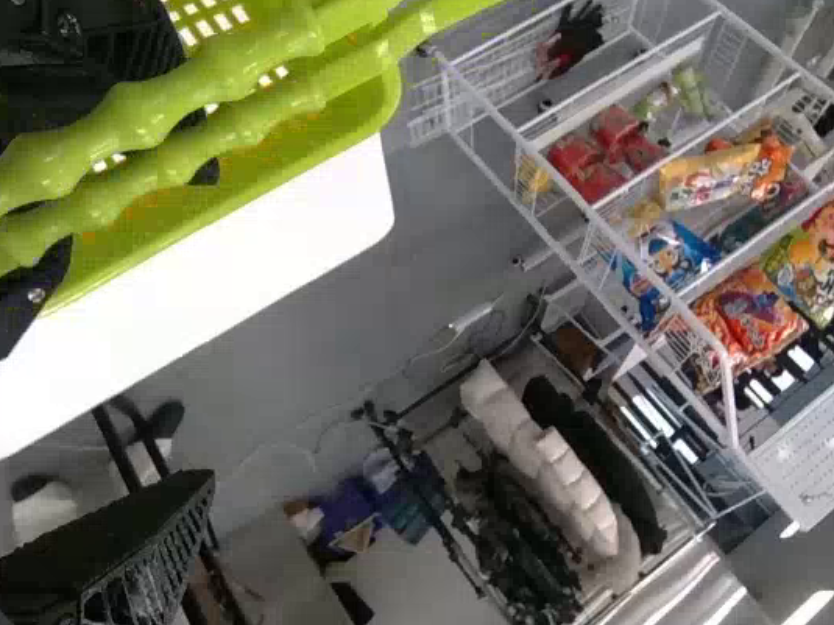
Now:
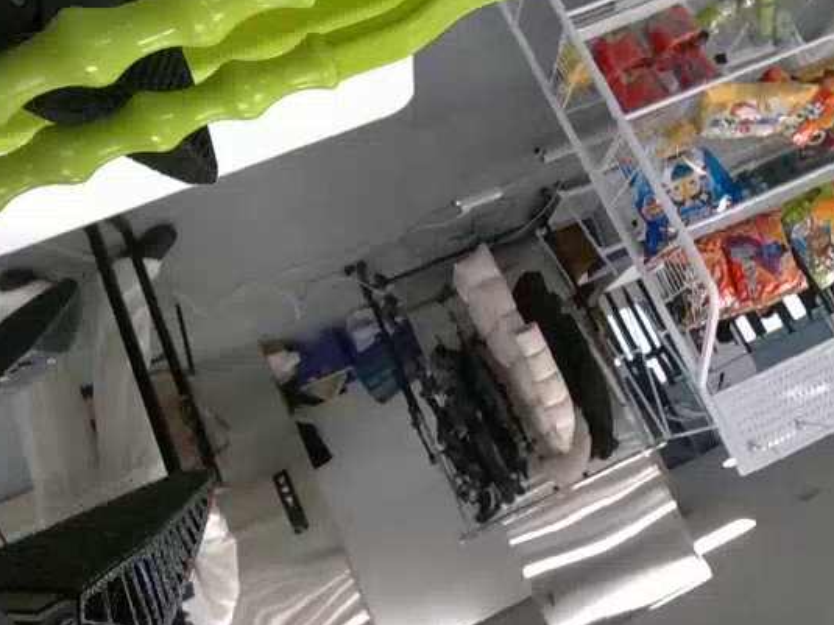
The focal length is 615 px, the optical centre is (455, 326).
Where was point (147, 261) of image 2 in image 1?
[158, 441]
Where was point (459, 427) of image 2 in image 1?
[499, 551]
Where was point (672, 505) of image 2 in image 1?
[742, 591]
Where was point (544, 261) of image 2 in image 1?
[546, 364]
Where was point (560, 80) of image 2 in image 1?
[523, 188]
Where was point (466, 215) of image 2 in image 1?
[462, 335]
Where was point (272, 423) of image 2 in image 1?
[305, 588]
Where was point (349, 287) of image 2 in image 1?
[360, 431]
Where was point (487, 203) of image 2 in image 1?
[479, 319]
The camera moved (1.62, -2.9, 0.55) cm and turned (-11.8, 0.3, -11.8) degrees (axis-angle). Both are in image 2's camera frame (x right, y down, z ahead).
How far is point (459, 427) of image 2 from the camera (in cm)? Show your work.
Match in image 1: (499, 551)
Lens distortion: small
Corrected for the turn = (499, 551) rotated by (11.8, -0.3, 11.8) degrees = (462, 420)
Disparity in y = 420 - 427 = -7 px, too small to triangulate
Estimated depth ≈ 312.5 cm
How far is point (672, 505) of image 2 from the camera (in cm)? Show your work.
Match in image 1: (742, 591)
Lens distortion: small
Corrected for the turn = (742, 591) rotated by (11.8, -0.3, 11.8) degrees = (675, 499)
Disparity in y = 499 - 505 = -6 px, too small to triangulate
Estimated depth ≈ 363.8 cm
